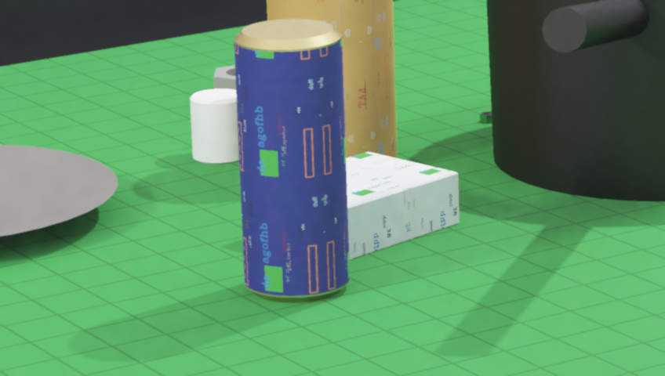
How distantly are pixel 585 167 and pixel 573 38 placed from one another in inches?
8.21

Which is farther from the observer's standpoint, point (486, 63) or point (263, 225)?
point (486, 63)

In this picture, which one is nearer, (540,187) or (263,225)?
(263,225)

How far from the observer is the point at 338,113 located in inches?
57.50

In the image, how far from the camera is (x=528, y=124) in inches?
65.11

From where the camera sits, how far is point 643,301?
4.793 feet

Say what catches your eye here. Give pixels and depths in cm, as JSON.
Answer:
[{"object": "cylinder", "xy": [214, 126], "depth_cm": 171.9}]

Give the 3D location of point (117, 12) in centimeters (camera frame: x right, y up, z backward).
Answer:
(-15.5, 12.6, -214.2)

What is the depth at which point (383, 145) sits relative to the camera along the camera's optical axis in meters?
1.689

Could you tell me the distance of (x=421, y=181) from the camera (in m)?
1.574

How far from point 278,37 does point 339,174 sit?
0.250 ft

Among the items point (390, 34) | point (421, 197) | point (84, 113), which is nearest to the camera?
point (421, 197)

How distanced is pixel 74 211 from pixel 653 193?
0.314 meters

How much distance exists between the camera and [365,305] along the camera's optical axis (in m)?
1.470

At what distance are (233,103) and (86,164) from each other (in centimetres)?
9.8

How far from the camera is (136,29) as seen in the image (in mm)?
2154

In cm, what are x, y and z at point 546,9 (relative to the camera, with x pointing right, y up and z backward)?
(11.7, 9.7, -162.1)

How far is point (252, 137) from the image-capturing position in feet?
4.781
